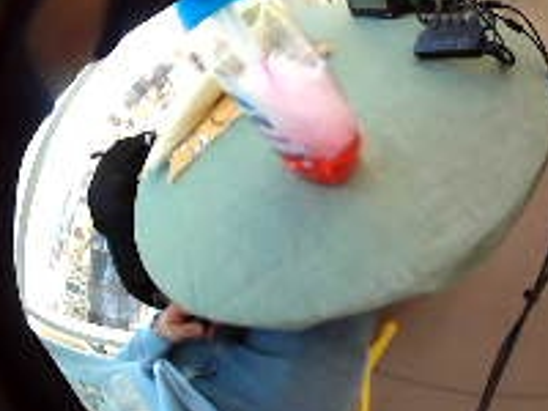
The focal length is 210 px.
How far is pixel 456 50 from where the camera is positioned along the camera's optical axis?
0.414ft

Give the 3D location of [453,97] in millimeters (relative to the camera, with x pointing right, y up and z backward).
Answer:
(167, 103, -133)

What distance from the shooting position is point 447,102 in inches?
5.38

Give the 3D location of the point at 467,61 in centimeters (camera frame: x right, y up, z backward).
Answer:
(19.8, 15.3, -12.3)

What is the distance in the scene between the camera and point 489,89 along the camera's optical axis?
0.10 metres

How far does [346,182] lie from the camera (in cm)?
17.8

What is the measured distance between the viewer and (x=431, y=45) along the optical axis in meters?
0.15

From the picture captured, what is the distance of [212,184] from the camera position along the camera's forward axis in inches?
11.22

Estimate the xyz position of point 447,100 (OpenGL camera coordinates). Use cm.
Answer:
(16.3, 10.1, -13.7)

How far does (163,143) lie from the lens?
402 mm

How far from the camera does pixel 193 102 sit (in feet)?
1.27

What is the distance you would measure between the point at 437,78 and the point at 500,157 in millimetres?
112

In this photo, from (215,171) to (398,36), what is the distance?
327 mm

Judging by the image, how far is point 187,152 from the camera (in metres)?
0.36
